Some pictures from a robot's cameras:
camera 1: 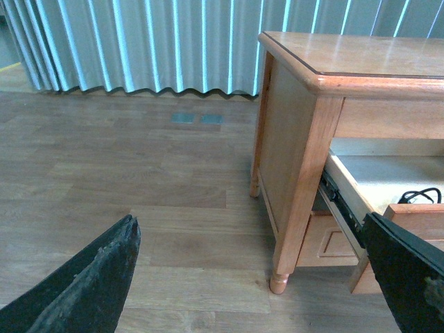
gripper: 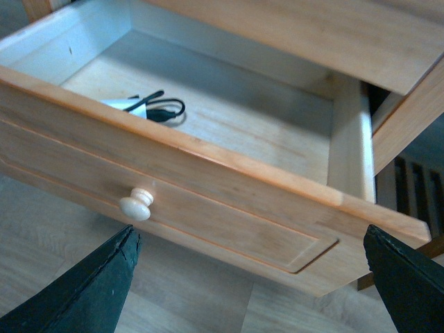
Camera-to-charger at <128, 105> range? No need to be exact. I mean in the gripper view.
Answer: 0.30 m
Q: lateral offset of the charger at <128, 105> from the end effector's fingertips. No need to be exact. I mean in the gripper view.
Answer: 0.11 m left
